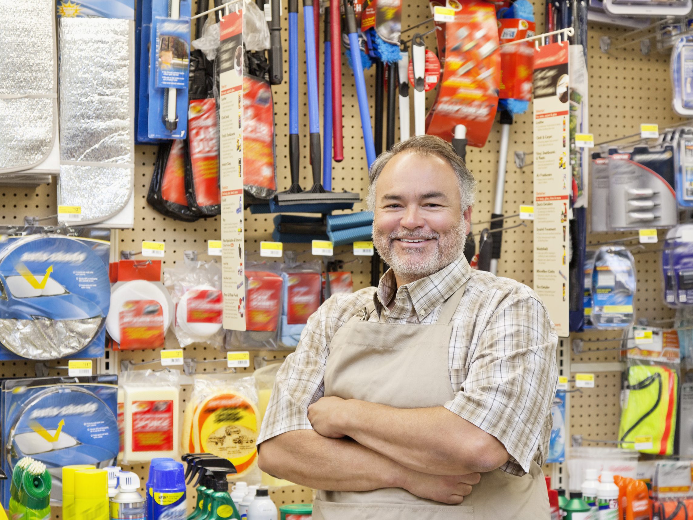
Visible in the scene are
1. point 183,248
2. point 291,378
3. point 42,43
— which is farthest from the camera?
point 183,248

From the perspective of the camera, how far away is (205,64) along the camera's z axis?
324cm

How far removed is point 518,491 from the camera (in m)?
1.87

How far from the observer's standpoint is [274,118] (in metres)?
3.44

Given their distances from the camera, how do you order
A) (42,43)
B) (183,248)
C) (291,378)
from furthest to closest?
1. (183,248)
2. (42,43)
3. (291,378)

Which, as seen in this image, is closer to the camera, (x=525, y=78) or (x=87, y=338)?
(x=87, y=338)

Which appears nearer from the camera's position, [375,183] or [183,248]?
[375,183]

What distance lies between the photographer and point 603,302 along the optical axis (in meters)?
3.68

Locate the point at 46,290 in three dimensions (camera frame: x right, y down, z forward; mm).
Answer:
(-1032, 104, 2846)

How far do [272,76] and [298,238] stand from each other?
0.64 m

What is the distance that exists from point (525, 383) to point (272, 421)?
2.10 feet

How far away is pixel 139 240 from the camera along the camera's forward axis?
3.27m

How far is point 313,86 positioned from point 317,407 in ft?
5.52

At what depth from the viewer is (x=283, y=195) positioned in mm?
3149

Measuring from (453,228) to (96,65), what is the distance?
1613 mm

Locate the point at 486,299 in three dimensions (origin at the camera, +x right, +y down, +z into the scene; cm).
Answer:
(32, 9, 191)

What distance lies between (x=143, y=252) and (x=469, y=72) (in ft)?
5.02

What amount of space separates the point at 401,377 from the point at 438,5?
2158mm

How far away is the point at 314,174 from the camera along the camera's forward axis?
129 inches

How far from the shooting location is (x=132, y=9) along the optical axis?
3060mm

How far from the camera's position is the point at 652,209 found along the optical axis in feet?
12.3

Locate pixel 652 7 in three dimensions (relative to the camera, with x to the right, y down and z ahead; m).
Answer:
(1.42, -1.17, 3.88)

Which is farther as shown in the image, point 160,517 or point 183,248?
point 183,248
